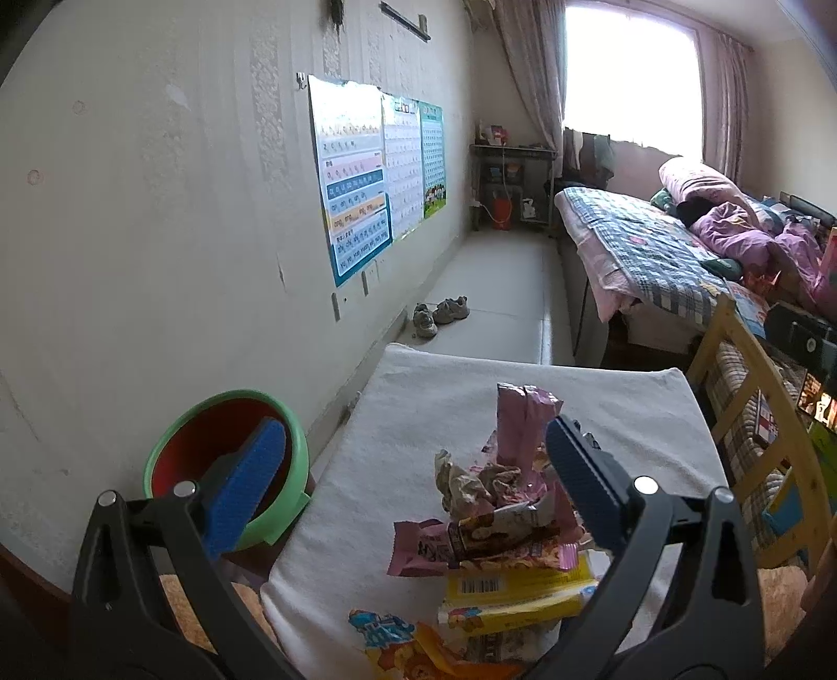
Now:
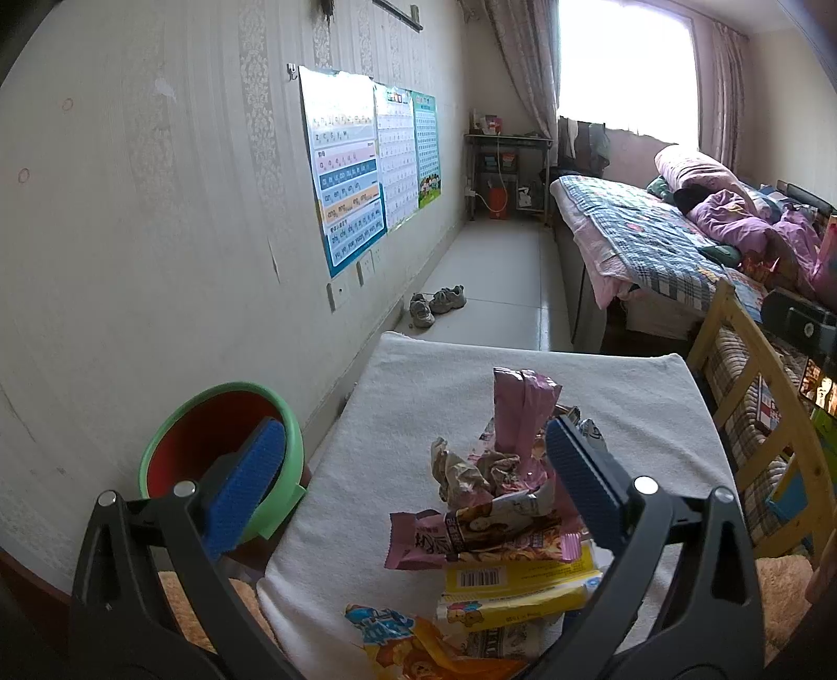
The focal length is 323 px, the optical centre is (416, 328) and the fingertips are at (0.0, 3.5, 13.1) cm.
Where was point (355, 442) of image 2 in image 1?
[360, 452]
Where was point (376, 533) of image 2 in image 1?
[379, 541]
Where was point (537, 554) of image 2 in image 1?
[536, 563]
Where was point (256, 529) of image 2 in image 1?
[260, 534]
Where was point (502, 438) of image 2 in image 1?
[504, 451]
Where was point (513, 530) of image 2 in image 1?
[513, 539]
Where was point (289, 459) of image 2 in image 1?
[294, 467]
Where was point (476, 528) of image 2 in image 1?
[477, 537]
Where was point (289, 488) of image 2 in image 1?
[293, 495]
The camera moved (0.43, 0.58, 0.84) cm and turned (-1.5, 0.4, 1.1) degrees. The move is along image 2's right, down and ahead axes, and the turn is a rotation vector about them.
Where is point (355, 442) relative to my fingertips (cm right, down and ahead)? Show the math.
Match in image 1: (360, 452)
Lens distortion: small
With the camera's turn undone = (360, 452) rotated by (1.5, -0.4, -1.1) degrees = (361, 444)
Shift in x = 361 - 355 = 6 px, too small to triangulate
Depth by eye: about 36.3 cm
Right of the camera: about -7.2 cm
Down from the camera: about 13.6 cm
Offset = (right, down, depth) - fingertips = (-7.2, 13.6, 36.3) - (0.0, 3.5, 13.1) = (-7.2, 10.1, 23.2) cm
Would closing now pinch that exact spot? no
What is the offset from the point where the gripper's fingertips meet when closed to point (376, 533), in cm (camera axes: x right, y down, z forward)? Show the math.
Match in image 1: (379, 541)
Lens distortion: too large to triangulate
Depth by eye: about 26.8 cm
Right of the camera: about -3.9 cm
Down from the camera: about 20.2 cm
Offset = (right, down, depth) - fingertips = (-3.9, 20.2, 26.8) - (0.0, 3.5, 13.1) = (-3.9, 16.7, 13.7) cm
Would closing now pinch that exact spot? no
